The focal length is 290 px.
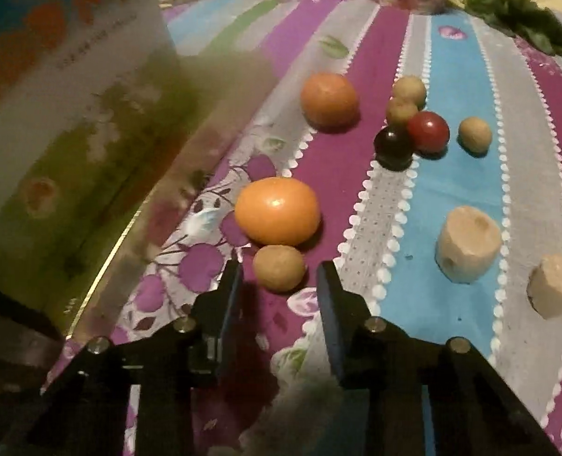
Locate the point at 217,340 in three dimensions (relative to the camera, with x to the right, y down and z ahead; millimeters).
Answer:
(-18, 33, 77)

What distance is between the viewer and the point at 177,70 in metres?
0.151

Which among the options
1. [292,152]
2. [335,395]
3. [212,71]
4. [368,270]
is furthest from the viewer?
[212,71]

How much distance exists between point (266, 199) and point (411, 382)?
9.7 cm

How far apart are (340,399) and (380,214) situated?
9.5 centimetres

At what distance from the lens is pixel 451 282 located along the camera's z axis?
0.121 metres

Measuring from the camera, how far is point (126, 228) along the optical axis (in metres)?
0.133

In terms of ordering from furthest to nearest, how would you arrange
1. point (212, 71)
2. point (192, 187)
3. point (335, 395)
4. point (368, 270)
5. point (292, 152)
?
point (212, 71) → point (292, 152) → point (192, 187) → point (368, 270) → point (335, 395)

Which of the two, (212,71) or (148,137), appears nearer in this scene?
(148,137)

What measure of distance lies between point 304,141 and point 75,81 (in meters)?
0.144

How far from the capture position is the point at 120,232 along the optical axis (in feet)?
0.434

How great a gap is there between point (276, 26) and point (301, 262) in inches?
11.91

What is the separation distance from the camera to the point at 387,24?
256 millimetres

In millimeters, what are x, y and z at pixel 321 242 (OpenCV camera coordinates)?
(21, 7, 146)

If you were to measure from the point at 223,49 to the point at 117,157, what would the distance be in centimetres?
22.0

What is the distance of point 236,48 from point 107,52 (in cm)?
20.7

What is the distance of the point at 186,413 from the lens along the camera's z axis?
0.054 meters

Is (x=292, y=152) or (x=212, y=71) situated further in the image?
(x=212, y=71)

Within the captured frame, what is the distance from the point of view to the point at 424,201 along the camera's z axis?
147 mm

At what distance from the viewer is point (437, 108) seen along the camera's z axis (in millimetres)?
177

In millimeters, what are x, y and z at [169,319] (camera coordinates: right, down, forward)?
(-53, 45, 127)

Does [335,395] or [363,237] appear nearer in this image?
[335,395]

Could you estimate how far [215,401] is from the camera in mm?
110
